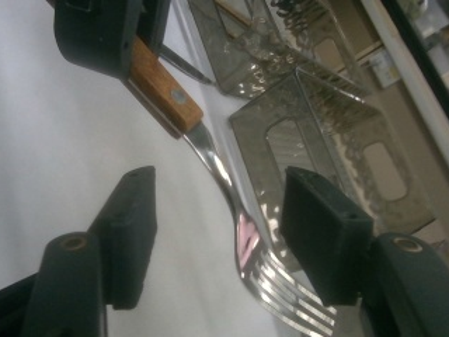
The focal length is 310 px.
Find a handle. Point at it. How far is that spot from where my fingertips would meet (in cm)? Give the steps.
Where the fingertips would meet: at (215, 186), depth ~ 11.2 cm
Handle: at (157, 86), depth ~ 10.1 cm
Ahead = object depth - fingertip depth = 10.1 - 11.2 = -1.1 cm
Right of the fingertips ~ -2.0 cm
Down from the fingertips ~ -3.4 cm
Total distance = sqrt(ahead**2 + right**2 + down**2) = sqrt((-1.1)**2 + (-2.0)**2 + (-3.4)**2) = 4.1 cm
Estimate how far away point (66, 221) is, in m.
0.153
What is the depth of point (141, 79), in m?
0.100
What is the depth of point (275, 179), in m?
0.253
